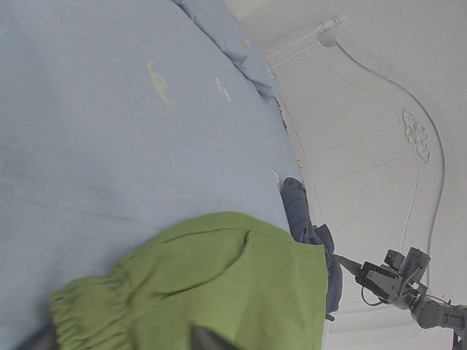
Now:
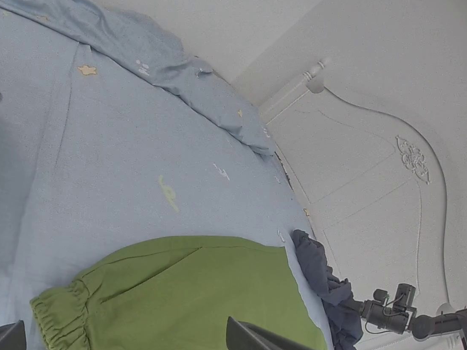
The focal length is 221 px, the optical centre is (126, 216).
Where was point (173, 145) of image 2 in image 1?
[168, 42]
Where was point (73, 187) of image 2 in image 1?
[26, 42]
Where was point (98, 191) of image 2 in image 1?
[62, 54]
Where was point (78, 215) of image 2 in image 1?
[26, 72]
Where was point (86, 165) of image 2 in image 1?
[51, 25]
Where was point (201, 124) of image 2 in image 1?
[202, 40]
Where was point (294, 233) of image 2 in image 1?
[286, 180]
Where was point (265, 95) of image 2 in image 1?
[273, 39]
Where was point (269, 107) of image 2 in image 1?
[275, 51]
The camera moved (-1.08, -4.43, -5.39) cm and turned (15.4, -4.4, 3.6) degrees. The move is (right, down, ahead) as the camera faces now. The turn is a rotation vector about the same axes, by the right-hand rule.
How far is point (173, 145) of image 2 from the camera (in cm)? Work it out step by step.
In image 1: (168, 42)
Lens distortion: too large to triangulate
Depth by eye: about 33.7 cm
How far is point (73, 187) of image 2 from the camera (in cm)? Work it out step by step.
In image 1: (26, 42)
Lens distortion: too large to triangulate
Depth by eye: about 18.7 cm
